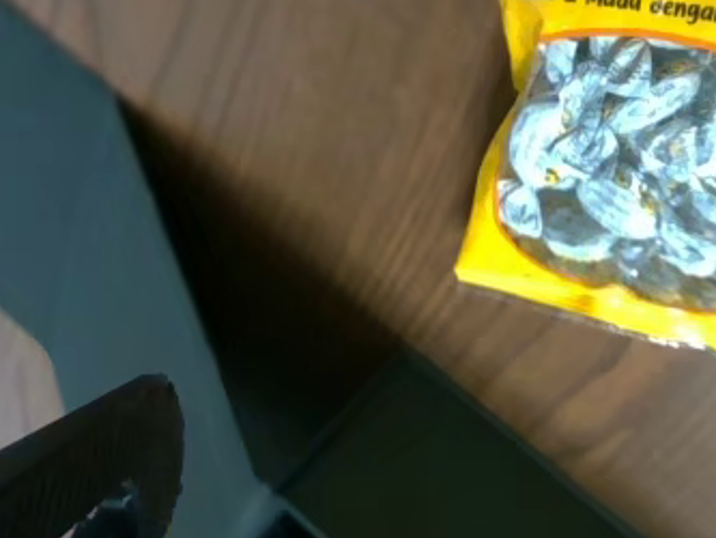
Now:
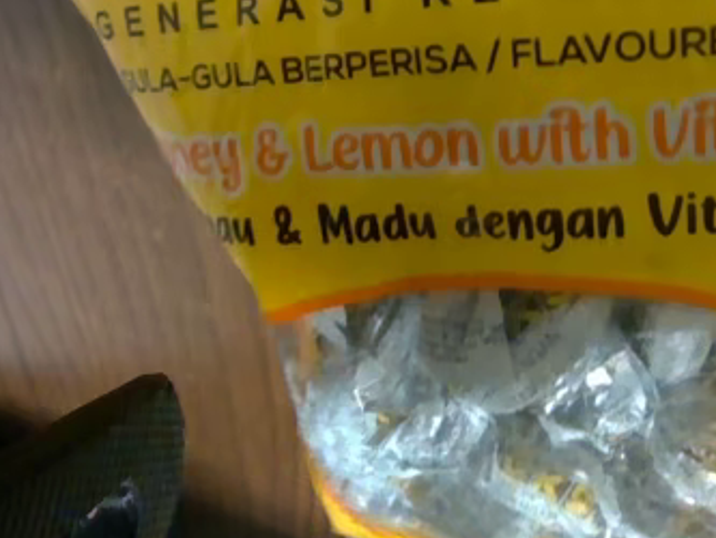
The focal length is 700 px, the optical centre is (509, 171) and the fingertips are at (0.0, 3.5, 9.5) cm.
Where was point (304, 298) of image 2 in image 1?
[567, 29]
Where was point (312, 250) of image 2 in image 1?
[580, 6]
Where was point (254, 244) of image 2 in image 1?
out of view
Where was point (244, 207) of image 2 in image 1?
out of view
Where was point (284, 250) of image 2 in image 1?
[566, 4]
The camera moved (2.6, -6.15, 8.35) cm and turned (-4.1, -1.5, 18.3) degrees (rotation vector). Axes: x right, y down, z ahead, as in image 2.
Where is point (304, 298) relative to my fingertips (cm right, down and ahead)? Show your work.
In image 1: (567, 29)
Lens distortion: small
With the camera's turn undone = (567, 29) rotated by (4.1, 1.5, -18.3) degrees = (530, -38)
Disparity in y = -38 - 298 = -336 px
Pixels from centre = -38 - 171 = -209 px
Depth = (focal length * move down - pixels from centre * move ahead) / disparity = (700 * (-6.15) - (-209) * 8.35) / (-336) = (-4305 - (-1745.15)) / (-336) = -2559.85 / (-336) = 7.6 cm
Right of the camera = (x - centre x) * depth / focal length = (304 - 509) * 7.6 / 700 = -2.2 cm
Down from the camera = (y - centre y) * depth / focal length = (298 - 171) * 7.6 / 700 = 1.4 cm
From the fingertips = (right, down, depth) - fingertips = (-2.2, 1.4, 7.6) - (0.0, 3.5, 9.5) = (-2.2, -2.1, -1.9) cm
Between the fingers? no
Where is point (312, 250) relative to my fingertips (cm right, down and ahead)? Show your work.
In image 1: (580, 6)
Lens distortion: small
With the camera's turn undone = (580, 6) rotated by (4.1, 1.5, -18.3) degrees = (535, -65)
Disparity in y = -65 - 250 = -315 px
Pixels from centre = -65 - 171 = -236 px
Depth = (focal length * move down - pixels from centre * move ahead) / disparity = (700 * (-6.15) - (-236) * 8.35) / (-315) = (-4305 - (-1970.6)) / (-315) = -2334.4 / (-315) = 7.4 cm
Right of the camera = (x - centre x) * depth / focal length = (312 - 509) * 7.4 / 700 = -2.1 cm
Down from the camera = (y - centre y) * depth / focal length = (250 - 171) * 7.4 / 700 = 0.8 cm
From the fingertips = (right, down, depth) - fingertips = (-2.1, 0.8, 7.4) - (0.0, 3.5, 9.5) = (-2.1, -2.7, -2.1) cm
Between the fingers? no
